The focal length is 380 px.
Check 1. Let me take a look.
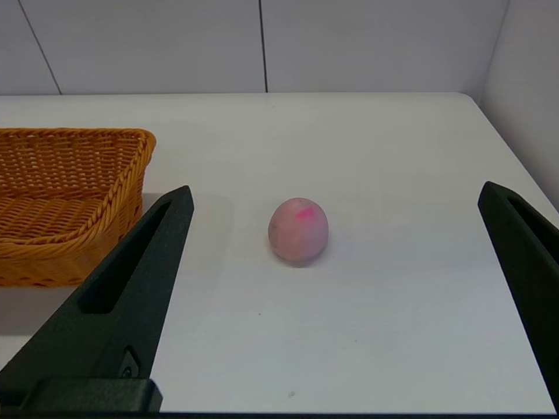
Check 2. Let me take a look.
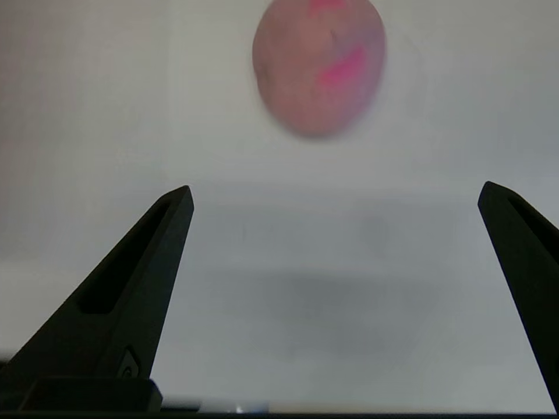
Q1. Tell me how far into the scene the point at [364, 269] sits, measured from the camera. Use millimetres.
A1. 222 mm

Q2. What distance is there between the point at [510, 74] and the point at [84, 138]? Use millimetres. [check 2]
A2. 248 mm

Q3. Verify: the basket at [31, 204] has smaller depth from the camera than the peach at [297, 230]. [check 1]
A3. no

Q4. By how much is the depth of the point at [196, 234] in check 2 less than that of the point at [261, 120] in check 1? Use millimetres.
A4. 394 mm

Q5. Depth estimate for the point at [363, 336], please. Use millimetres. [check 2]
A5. 223 mm

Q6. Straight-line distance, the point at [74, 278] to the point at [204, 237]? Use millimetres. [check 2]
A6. 77 mm

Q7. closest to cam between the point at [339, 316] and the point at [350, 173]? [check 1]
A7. the point at [339, 316]

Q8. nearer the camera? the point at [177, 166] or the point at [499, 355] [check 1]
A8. the point at [499, 355]

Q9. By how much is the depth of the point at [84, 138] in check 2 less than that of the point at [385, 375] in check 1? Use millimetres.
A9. 55 mm

